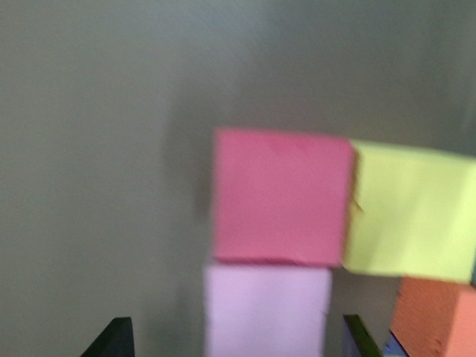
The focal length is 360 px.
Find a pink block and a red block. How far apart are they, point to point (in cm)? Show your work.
Pink block: at (282, 184), depth ≈ 15.7 cm
Red block: at (461, 331), depth ≈ 17.8 cm
Offset in the image plane ≈ 11.8 cm
Depth offset = 17.8 − 15.7 = 2.1 cm
Distance = √(offset in the image plane² + depth offset²) = √(11.8² + 2.1²) = 12.0 cm
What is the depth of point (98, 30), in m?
0.20
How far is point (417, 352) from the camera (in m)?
0.20
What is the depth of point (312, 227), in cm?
16.1
